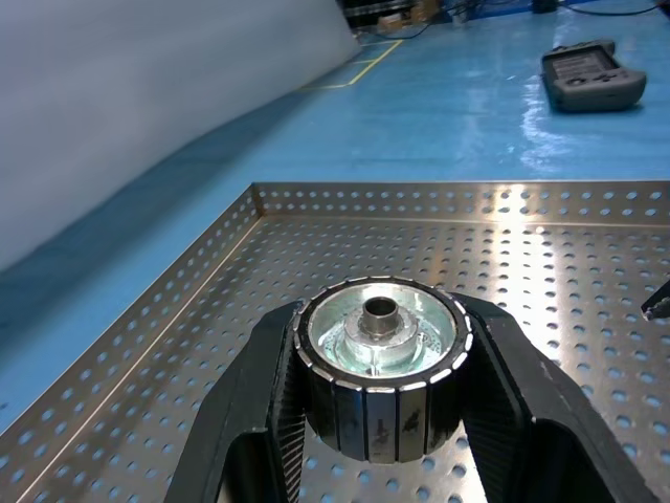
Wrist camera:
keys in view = nope
the spot at pixel column 494, row 256 distance from viewpoint = 12.9 inches
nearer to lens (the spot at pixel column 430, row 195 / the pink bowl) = pink bowl not visible
